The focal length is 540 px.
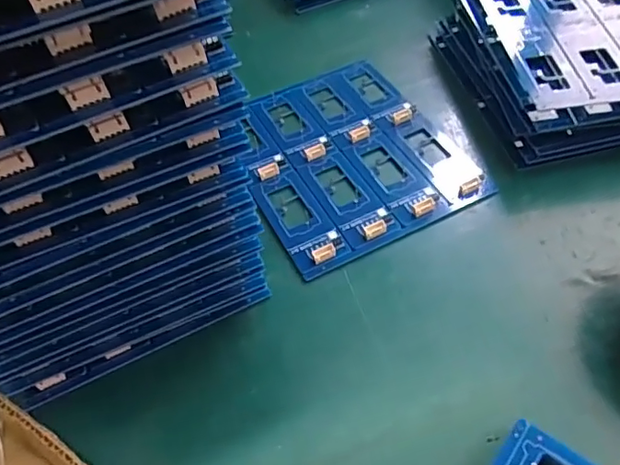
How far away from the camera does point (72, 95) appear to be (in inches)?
8.02

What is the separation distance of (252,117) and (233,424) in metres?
0.259

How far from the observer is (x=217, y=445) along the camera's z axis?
0.304 m

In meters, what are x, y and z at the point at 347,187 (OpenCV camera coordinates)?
(0.029, -0.035, 0.413)

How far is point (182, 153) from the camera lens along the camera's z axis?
0.249m

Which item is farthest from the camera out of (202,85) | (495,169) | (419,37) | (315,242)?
(419,37)

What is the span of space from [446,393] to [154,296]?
0.180 metres

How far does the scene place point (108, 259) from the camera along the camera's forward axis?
272 millimetres

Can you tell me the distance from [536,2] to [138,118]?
36.1 centimetres

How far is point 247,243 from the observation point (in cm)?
31.1

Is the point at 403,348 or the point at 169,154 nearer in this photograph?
the point at 169,154

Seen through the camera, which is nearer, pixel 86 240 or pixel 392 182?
pixel 86 240

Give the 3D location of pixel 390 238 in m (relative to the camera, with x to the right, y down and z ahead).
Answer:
(0.057, 0.004, 0.379)

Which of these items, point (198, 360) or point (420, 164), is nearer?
point (198, 360)

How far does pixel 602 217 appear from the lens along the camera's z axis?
1.260ft

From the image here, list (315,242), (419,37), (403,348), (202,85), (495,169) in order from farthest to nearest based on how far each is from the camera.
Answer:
(419,37) → (495,169) → (315,242) → (403,348) → (202,85)

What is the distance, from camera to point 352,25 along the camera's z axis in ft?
1.811

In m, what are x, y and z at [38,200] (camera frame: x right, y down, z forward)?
(-0.118, -0.014, 0.234)

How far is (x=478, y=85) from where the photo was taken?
45.8 centimetres

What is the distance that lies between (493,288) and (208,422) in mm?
197

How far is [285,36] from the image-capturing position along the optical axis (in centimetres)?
54.7

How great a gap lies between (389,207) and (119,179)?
21.1cm

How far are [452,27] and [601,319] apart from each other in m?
0.299
